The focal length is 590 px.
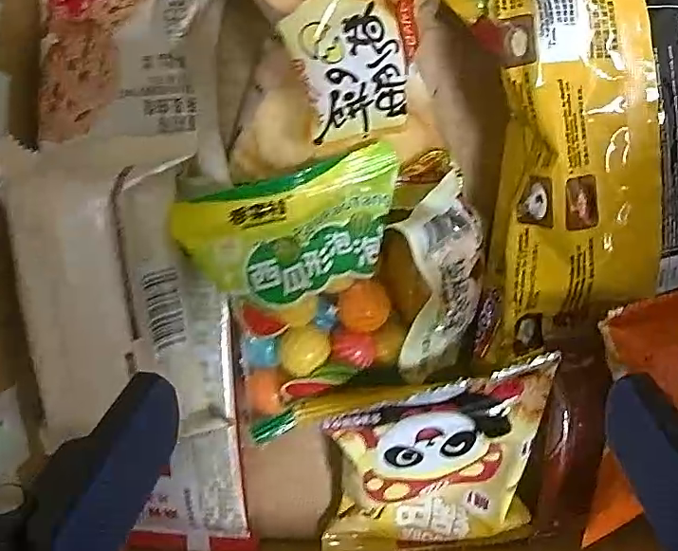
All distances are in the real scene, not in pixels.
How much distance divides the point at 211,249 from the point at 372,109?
0.064 metres

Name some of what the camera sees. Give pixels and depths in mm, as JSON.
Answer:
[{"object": "white cookie pack", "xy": [110, 54], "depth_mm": 174}, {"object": "yellow panda pack", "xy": [431, 460], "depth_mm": 183}, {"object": "large yellow-black bag", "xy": [613, 138], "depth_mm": 160}, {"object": "green candy-ball bag", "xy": [308, 271], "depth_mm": 174}]

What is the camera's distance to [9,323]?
185 mm

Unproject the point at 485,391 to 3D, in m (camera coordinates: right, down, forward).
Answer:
(0.044, 0.036, 0.173)

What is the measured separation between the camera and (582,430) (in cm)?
19.2

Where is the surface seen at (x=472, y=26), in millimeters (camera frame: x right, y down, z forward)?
(43, -81, 175)

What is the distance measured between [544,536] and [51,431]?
18.9 cm

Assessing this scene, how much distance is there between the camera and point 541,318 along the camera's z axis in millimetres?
184

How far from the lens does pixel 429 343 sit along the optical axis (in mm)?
186

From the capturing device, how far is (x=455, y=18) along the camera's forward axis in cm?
19.1

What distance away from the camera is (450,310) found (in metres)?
0.183

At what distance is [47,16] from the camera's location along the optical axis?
0.178m

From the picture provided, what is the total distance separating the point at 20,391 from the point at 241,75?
13.9 centimetres

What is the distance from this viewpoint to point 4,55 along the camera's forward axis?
6.63 inches

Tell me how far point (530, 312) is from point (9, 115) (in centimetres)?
19.1
